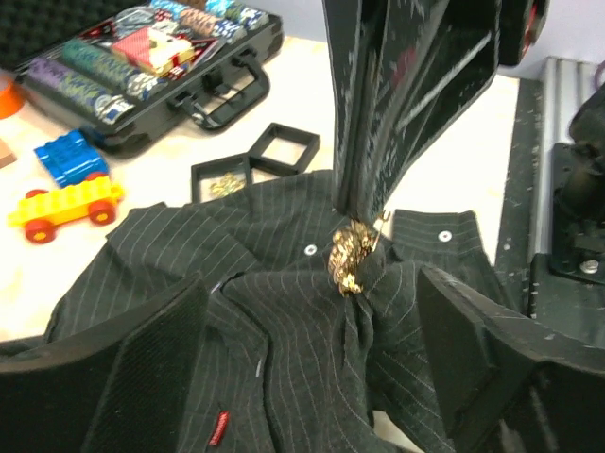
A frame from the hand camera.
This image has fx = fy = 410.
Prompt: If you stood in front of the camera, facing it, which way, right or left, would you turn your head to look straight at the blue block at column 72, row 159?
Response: Right.

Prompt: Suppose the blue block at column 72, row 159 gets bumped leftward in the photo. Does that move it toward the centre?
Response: No.

